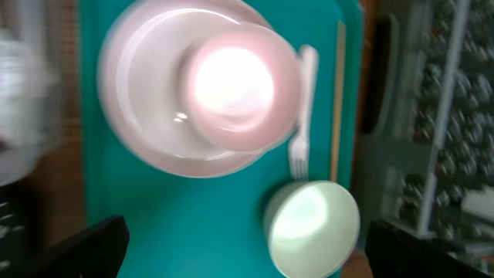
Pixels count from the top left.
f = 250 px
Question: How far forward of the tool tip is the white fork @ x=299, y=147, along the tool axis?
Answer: 203 millimeters

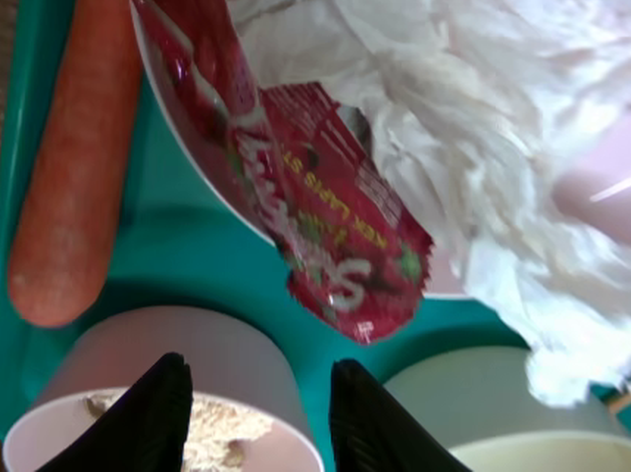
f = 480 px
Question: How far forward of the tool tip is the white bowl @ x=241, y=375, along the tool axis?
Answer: 50 millimeters

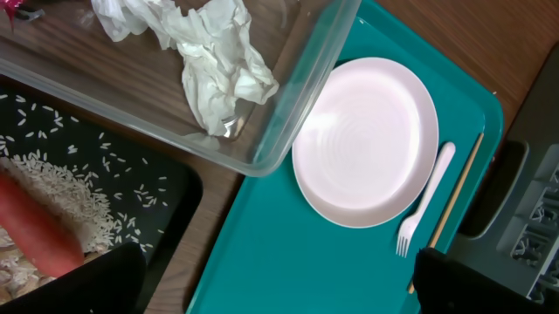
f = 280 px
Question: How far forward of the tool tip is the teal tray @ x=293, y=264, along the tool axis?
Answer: 169 millimeters

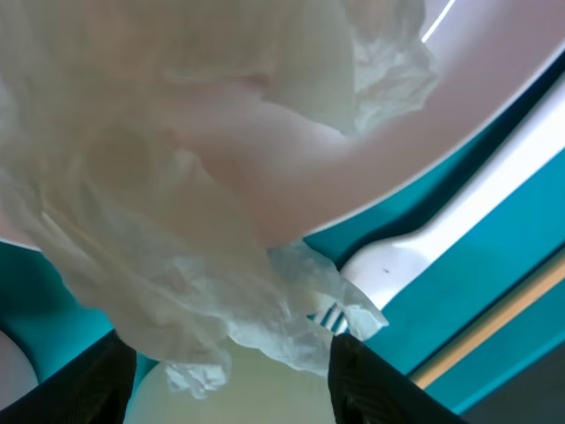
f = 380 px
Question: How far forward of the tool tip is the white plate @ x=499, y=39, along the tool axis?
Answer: 15 millimeters

